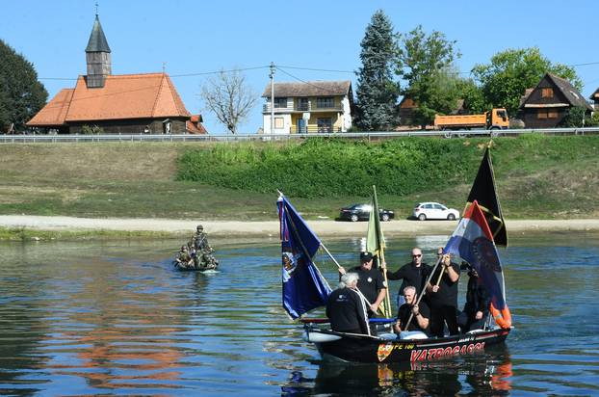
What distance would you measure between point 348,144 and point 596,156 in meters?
21.8

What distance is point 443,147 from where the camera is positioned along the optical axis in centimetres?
7175

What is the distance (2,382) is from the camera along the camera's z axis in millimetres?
15031

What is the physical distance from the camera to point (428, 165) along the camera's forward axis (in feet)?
229

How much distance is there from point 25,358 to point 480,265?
984cm

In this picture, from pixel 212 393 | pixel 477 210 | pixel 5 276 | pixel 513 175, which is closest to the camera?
pixel 212 393

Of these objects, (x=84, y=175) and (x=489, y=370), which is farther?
(x=84, y=175)

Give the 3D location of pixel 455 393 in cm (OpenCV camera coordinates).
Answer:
(275, 345, 1424)

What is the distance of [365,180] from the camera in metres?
67.6

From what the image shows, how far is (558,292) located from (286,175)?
43.5 meters

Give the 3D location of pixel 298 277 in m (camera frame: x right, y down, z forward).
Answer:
(-0.03, 1.77, 17.92)

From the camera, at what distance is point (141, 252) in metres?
40.0

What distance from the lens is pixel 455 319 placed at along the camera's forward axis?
1723 cm

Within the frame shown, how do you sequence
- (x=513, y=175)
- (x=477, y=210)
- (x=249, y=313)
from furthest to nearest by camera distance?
(x=513, y=175) > (x=249, y=313) > (x=477, y=210)

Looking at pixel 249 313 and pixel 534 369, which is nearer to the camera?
pixel 534 369

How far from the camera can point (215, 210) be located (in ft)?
187

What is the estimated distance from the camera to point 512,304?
24141 millimetres

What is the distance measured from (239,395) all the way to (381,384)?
271 cm

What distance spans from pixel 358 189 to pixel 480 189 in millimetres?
48793

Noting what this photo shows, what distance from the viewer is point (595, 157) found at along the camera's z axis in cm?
6731

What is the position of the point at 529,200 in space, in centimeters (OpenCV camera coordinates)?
(1728, 18, 6053)

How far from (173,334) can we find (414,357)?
6.46 meters

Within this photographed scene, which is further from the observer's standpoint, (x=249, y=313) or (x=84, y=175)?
(x=84, y=175)
